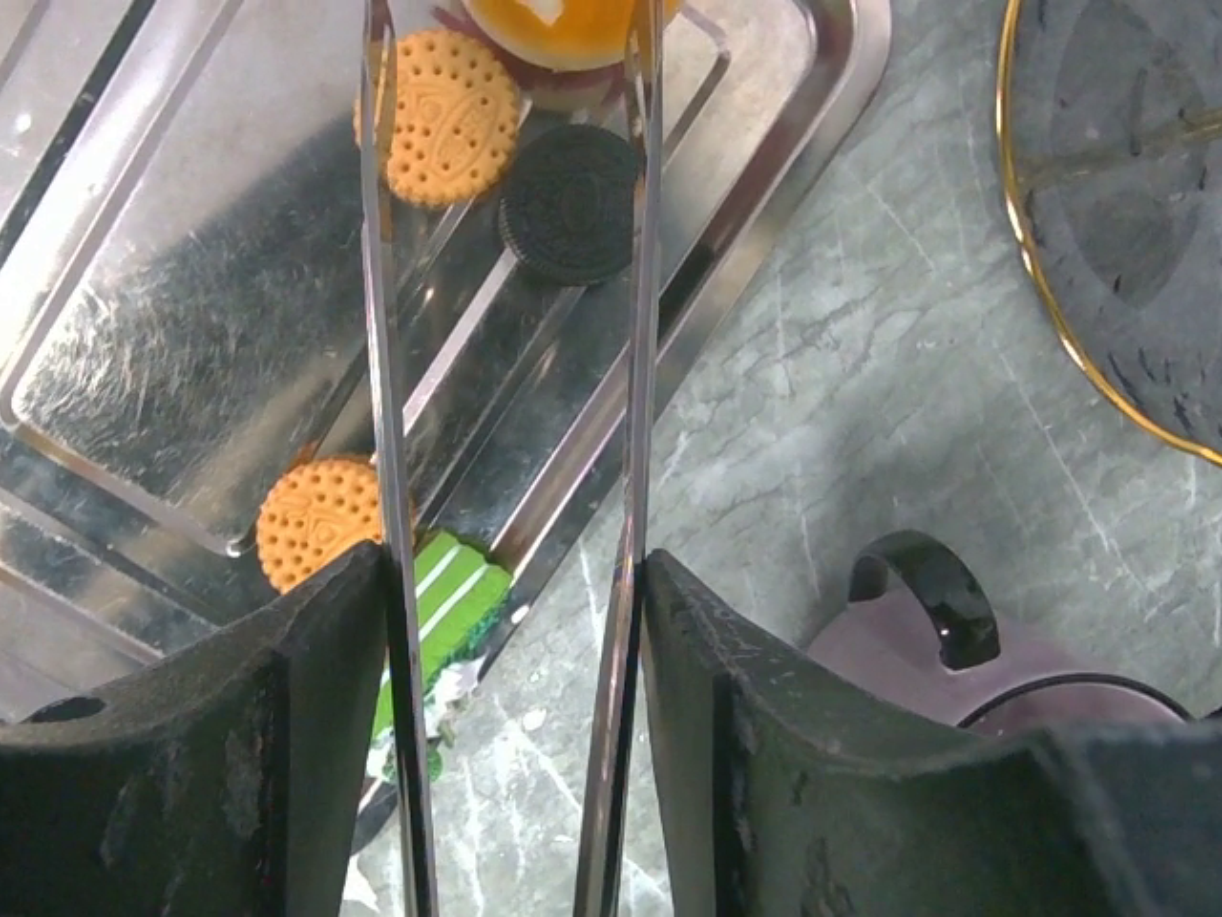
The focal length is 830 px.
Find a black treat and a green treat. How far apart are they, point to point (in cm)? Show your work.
Black treat: pixel (575, 172), depth ≈ 24.2 cm
Green treat: pixel (468, 583), depth ≈ 25.7 cm
Gap across the image ≈ 12.7 cm
Depth gap = 25.7 − 24.2 = 1.5 cm
Distance = √(gap across the image² + depth gap²) = √(12.7² + 1.5²) = 12.8 cm
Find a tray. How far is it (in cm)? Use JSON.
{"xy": [52, 297], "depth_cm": 24.9}
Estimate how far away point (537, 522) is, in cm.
26.9
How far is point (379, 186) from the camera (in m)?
0.244
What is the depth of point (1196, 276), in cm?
27.5
